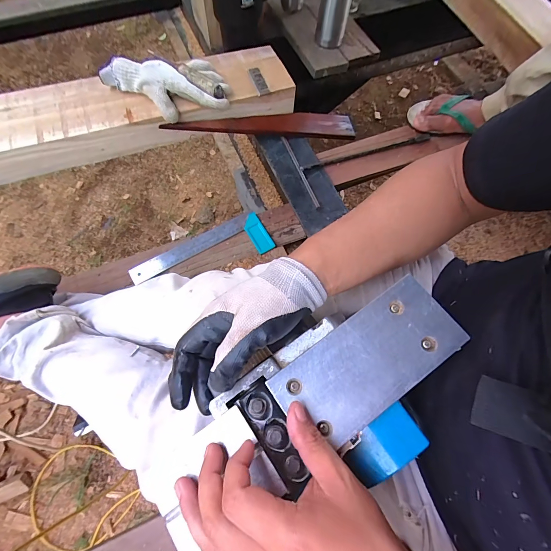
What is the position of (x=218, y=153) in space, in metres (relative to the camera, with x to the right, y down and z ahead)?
(-0.346, -0.744, 1.818)

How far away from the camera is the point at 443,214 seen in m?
0.30

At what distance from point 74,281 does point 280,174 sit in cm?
48.9

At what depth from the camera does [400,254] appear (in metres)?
0.31

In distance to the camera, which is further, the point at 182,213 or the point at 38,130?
the point at 182,213

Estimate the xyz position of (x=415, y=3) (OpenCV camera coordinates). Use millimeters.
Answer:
(417, -809, 888)

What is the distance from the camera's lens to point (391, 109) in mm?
2067

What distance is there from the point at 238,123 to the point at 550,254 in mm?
566

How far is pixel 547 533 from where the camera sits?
19.7 cm

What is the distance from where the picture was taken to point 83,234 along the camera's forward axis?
1575 millimetres

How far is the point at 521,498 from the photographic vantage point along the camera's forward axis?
206mm

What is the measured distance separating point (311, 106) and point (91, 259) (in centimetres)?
127.4

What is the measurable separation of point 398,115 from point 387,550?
2445mm

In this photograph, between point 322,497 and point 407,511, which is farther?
point 407,511

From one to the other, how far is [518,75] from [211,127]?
582 mm

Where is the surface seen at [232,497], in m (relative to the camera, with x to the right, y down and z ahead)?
(-0.027, 0.137, 0.184)

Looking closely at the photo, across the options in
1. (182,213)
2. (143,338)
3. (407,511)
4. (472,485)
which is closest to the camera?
(472,485)

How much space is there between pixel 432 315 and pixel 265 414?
0.17 meters

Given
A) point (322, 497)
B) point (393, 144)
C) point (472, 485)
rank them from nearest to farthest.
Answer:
point (322, 497)
point (472, 485)
point (393, 144)

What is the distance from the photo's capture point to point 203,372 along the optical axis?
0.28m

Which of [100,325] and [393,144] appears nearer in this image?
[100,325]

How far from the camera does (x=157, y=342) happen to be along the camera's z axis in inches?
17.75

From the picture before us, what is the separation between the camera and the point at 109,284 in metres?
0.64
